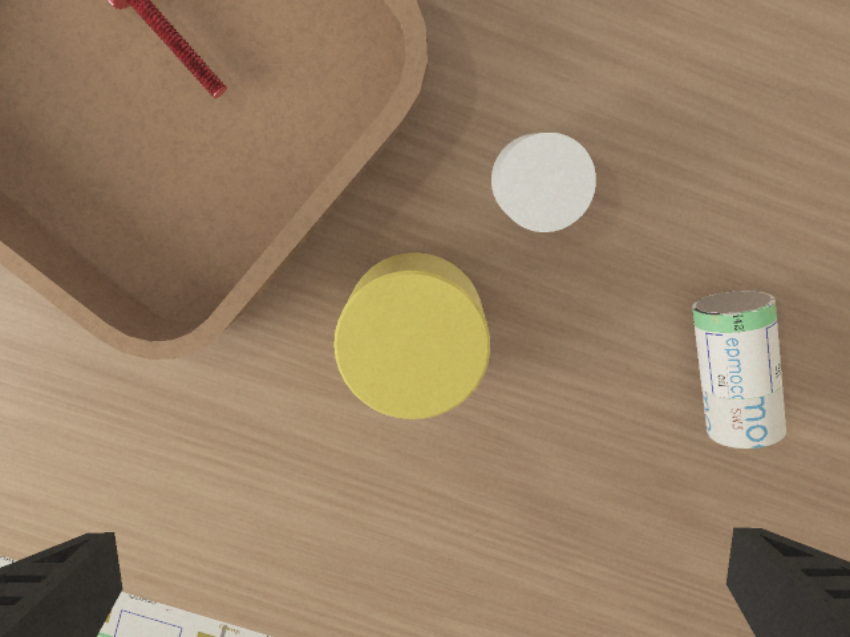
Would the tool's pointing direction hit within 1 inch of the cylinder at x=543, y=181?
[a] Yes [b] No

b

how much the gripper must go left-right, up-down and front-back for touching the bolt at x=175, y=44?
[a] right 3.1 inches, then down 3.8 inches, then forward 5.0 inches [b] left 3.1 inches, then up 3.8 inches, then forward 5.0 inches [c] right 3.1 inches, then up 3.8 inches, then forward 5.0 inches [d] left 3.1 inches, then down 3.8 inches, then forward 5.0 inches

b

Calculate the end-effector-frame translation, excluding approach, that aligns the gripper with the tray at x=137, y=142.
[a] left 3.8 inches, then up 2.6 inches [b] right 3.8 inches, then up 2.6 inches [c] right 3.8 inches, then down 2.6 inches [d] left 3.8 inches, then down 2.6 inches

a

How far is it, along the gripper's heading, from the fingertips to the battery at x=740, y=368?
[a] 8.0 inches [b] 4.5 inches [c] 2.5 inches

b

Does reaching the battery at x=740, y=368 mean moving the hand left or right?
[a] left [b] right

b

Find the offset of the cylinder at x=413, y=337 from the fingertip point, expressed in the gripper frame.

left 0.1 inches, then up 0.2 inches, then forward 4.1 inches

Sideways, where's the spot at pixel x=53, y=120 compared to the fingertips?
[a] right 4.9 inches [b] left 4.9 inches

b

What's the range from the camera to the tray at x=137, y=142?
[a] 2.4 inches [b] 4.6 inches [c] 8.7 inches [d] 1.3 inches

c

